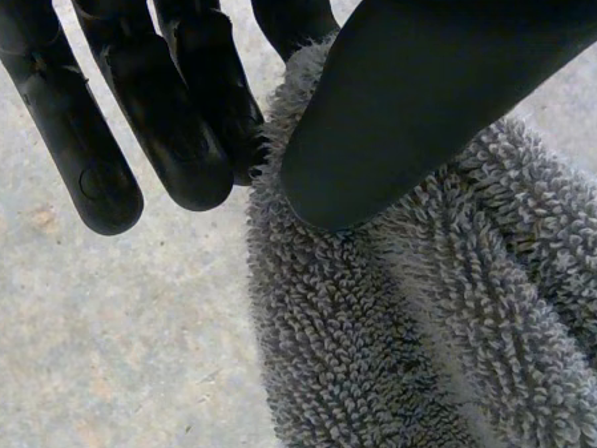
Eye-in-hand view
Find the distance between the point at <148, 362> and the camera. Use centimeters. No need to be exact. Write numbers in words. sixty-three centimetres
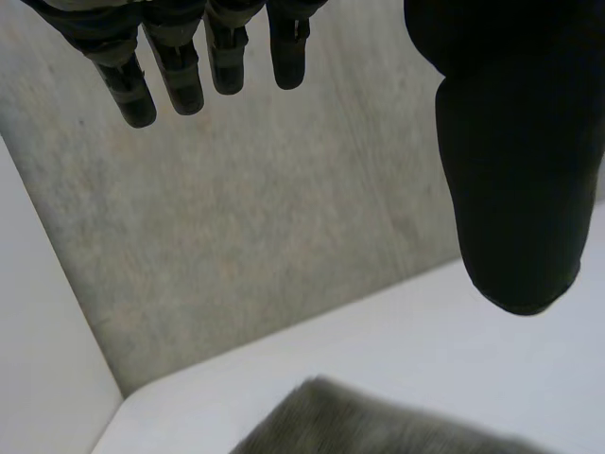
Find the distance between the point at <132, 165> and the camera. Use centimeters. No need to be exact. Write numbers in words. sixty-four centimetres
